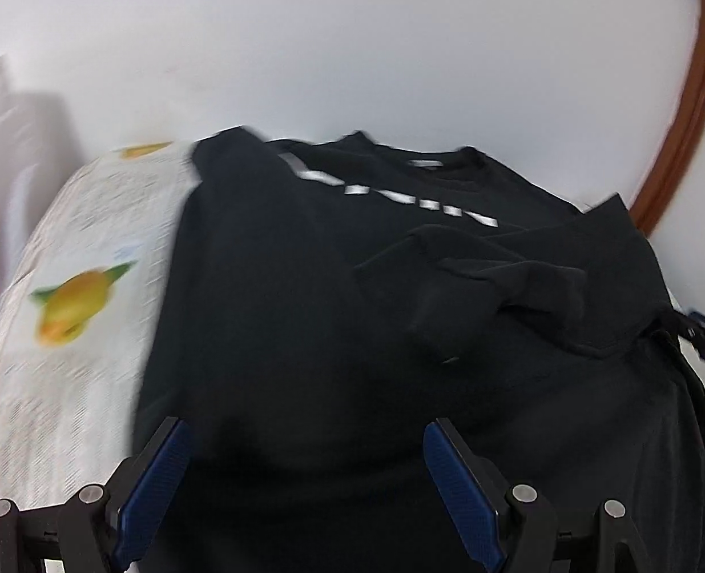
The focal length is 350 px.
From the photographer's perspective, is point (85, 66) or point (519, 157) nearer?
point (85, 66)

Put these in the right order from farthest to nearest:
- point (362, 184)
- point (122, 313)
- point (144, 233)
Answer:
point (362, 184)
point (144, 233)
point (122, 313)

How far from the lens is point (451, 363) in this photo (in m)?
0.19

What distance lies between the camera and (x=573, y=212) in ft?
1.25

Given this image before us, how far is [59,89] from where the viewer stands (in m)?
0.24

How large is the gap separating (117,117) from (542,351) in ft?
1.54

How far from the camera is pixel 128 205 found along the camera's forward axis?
0.26 meters

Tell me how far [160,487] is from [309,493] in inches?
2.86

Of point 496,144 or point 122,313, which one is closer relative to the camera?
point 122,313

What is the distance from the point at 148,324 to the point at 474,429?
192 mm

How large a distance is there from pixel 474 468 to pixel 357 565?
0.08m

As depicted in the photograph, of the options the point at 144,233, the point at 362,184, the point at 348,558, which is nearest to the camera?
the point at 348,558

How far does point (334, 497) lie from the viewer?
0.13 meters

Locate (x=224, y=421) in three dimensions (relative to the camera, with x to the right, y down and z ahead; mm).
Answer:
(-53, 56, 132)

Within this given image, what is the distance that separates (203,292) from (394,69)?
1.161 ft

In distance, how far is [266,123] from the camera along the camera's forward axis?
1.252ft

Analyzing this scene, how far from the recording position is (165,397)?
13.1cm

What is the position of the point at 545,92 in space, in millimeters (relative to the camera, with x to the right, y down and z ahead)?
(258, -257, 358)

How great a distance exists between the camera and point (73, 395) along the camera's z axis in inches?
5.44

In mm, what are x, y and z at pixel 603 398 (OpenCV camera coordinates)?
(184, 72, 195)

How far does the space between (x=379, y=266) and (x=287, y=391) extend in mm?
99

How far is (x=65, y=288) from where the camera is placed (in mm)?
184
